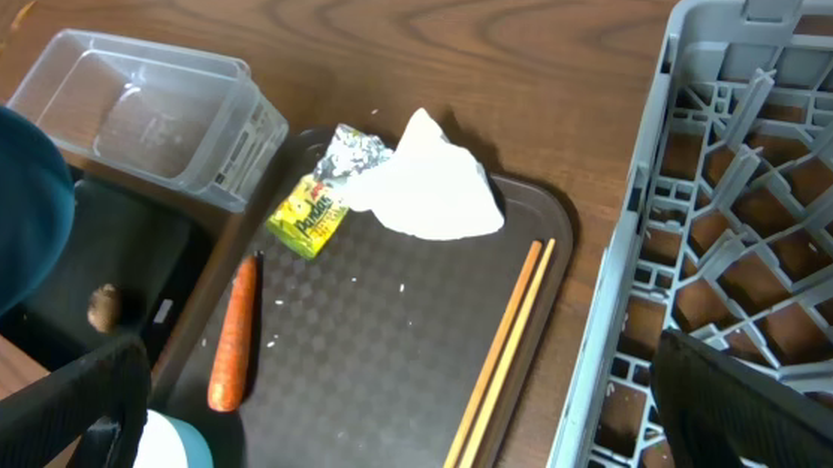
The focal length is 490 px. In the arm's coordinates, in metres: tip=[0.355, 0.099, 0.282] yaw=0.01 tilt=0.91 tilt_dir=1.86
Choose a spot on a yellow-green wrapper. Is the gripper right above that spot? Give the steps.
Yellow-green wrapper: pixel (305, 220)
Going straight down, the gripper lands at: (542, 409)
Gap right in the image ~ -0.195 m
Gap up in the image ~ 0.161 m
Image right, in the arm's axes = (cos(yaw), sin(yaw)) = (cos(0.01), sin(0.01)) = (1.000, 0.010)
Image up, in the arm's axes = (-sin(yaw), cos(yaw)) = (-0.010, 1.000)
Move = gap right * image right + gap up * image up = -0.195 * (1.000, 0.010) + 0.161 * (-0.010, 1.000) = (-0.197, 0.159) m
Goal = tip + move = (0.355, 0.099) + (-0.197, 0.159) = (0.158, 0.258) m
Length of the move = sqrt((-0.197)**2 + 0.159**2) = 0.253 m
Lined up (within 0.02 m)? 0.253 >= 0.02, so no
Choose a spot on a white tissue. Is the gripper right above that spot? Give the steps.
White tissue: pixel (425, 192)
Going straight down, the gripper lands at: (542, 409)
Gap right in the image ~ -0.074 m
Gap up in the image ~ 0.166 m
Image right, in the arm's axes = (cos(yaw), sin(yaw)) = (cos(0.01), sin(0.01)) = (1.000, 0.010)
Image up, in the arm's axes = (-sin(yaw), cos(yaw)) = (-0.010, 1.000)
Move = gap right * image right + gap up * image up = -0.074 * (1.000, 0.010) + 0.166 * (-0.010, 1.000) = (-0.076, 0.165) m
Goal = tip + move = (0.355, 0.099) + (-0.076, 0.165) = (0.279, 0.264) m
Length of the move = sqrt((-0.076)**2 + 0.165**2) = 0.182 m
Lined up (within 0.02 m)? 0.182 >= 0.02, so no
